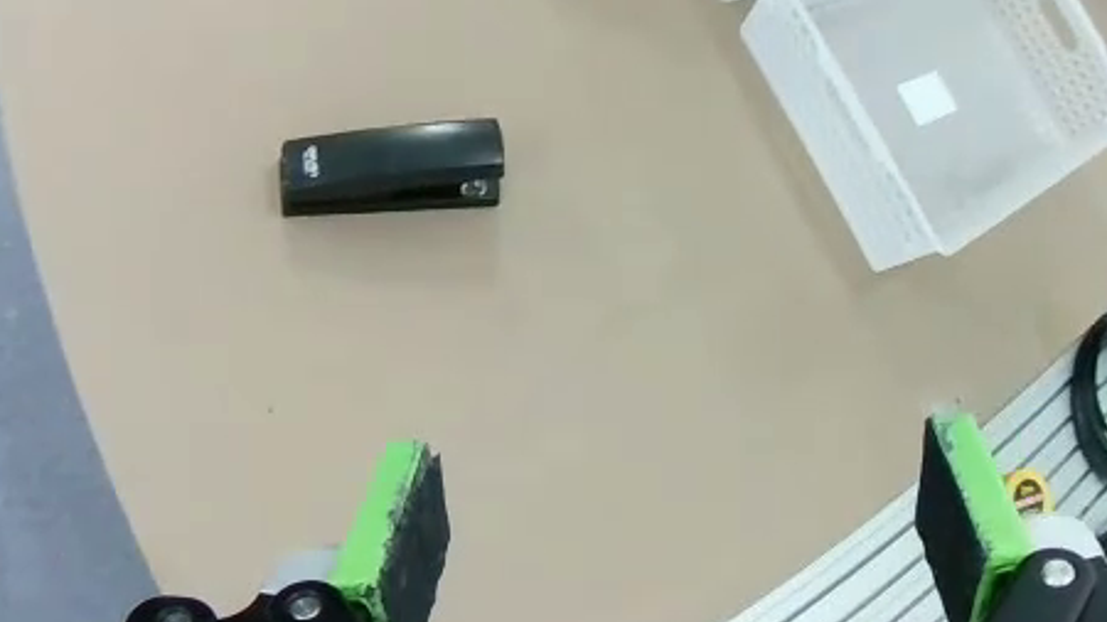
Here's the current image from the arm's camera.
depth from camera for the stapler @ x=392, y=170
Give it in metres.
around 0.431 metres

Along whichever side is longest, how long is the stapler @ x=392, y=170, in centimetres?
around 11.4 centimetres

